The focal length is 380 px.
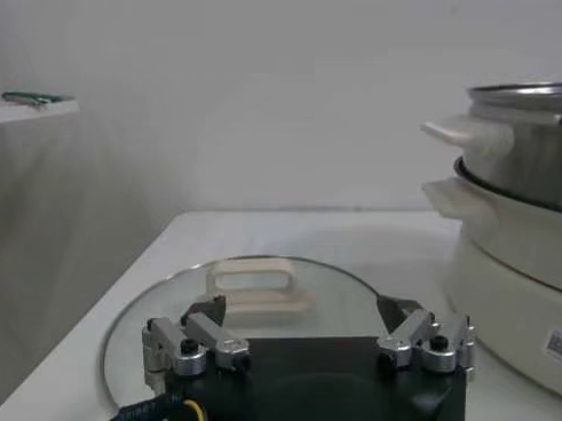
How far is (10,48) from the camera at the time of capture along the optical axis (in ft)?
2.081

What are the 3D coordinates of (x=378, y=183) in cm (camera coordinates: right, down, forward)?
(17.3, -4.8, 66.8)

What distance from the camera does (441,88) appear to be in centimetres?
60.6

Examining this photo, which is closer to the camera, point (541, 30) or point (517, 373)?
point (517, 373)

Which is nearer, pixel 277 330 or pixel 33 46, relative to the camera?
pixel 277 330

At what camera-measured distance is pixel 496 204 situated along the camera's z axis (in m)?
0.283

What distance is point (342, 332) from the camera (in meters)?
0.369

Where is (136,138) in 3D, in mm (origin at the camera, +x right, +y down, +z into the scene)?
(-258, -128, 673)

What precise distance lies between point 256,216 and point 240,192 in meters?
0.059

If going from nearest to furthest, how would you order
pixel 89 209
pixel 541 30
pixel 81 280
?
pixel 541 30
pixel 89 209
pixel 81 280

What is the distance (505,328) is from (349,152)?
41.1 cm

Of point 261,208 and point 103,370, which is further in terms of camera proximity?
point 261,208

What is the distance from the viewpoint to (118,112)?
0.659 metres

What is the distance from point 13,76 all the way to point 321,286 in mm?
640

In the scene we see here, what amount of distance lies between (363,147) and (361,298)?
12.37 inches

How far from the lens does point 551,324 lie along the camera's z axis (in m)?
0.261

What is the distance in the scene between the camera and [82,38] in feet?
2.034

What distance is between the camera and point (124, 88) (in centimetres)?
64.4

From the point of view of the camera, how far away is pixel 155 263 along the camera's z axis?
1.694 ft

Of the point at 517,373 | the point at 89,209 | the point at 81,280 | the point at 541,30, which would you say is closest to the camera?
the point at 517,373

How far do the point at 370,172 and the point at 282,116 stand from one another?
0.597 feet

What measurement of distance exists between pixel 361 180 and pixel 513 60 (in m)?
0.298

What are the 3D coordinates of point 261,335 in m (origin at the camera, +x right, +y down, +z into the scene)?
(-0.019, 0.120, 0.359)
